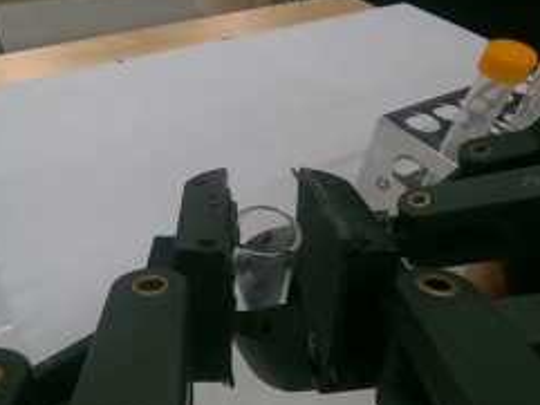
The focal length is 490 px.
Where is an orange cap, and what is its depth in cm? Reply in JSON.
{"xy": [507, 61], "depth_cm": 20.3}
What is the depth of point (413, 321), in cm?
6.5
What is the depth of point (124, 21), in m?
2.17
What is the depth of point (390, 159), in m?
0.27
